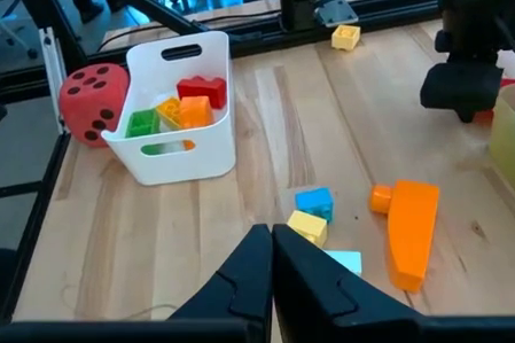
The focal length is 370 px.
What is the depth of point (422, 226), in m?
0.31
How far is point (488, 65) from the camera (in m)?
0.34
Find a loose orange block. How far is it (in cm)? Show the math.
Pixel: (407, 225)
Edge pixels: (394, 284), (407, 181)
Size in pixels = √((407 - 394)² + (284 - 181)²) = 104 px
Physical size ≈ 9.5 cm
Depth = focal length × physical size / size in pixels = 370 × 9.5 / 104 = 33.8 cm
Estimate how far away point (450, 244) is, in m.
0.33
